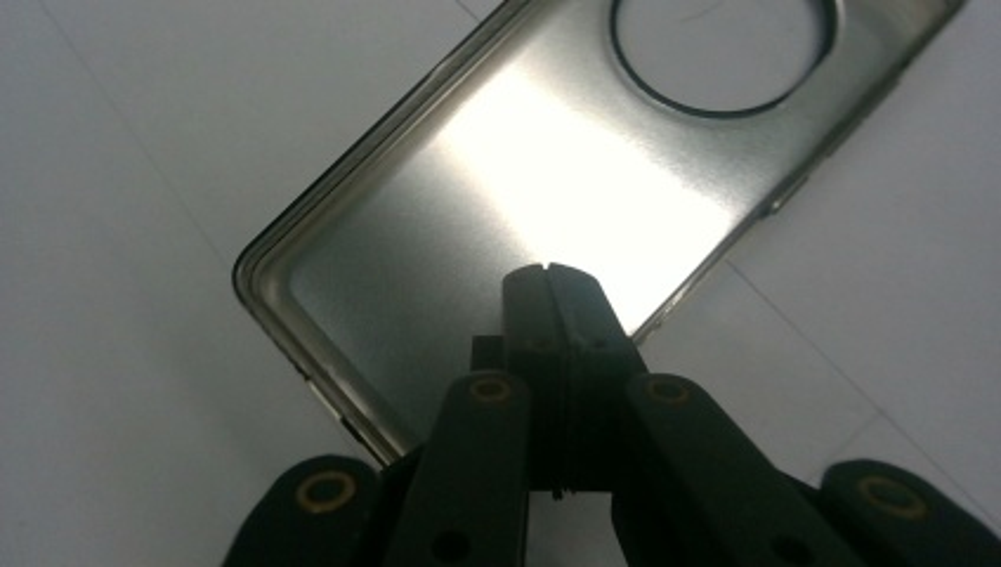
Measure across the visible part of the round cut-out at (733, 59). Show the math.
Physical size ≈ 4.9 cm
Endpoints: (617, 59), (822, 59)
Apparent size = 822 - 617 = 205 px
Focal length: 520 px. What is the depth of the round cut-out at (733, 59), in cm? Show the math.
Depth = focal length × physical size / apparent size = 520 × 4.9 / 205 = 12.4 cm
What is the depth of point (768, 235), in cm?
11.7
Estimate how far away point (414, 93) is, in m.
0.135
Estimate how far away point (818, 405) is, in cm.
10.8
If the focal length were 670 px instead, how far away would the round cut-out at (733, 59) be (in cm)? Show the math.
Depth = focal length × physical size / apparent size = 670 × 4.9 / 205 = 16.0 cm
